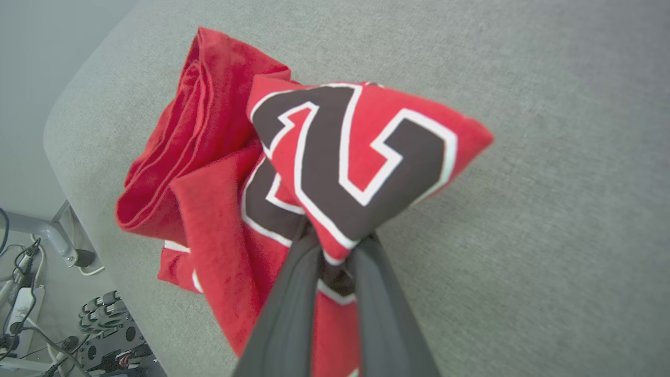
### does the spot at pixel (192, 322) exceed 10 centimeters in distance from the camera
yes

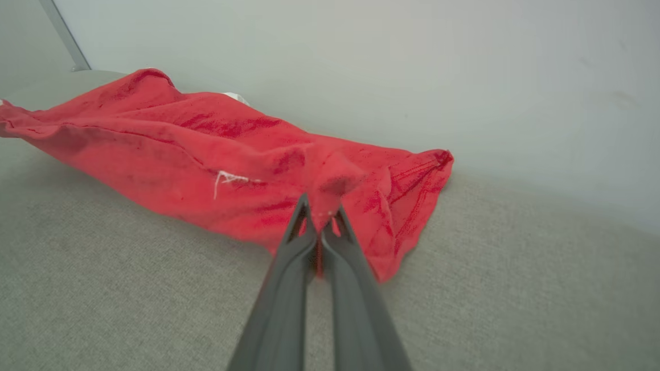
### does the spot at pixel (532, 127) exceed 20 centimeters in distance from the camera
yes

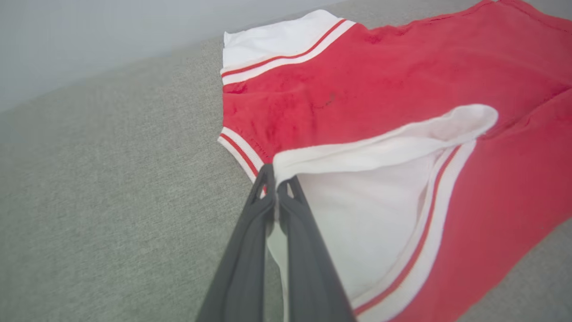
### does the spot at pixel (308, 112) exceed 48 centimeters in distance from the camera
no

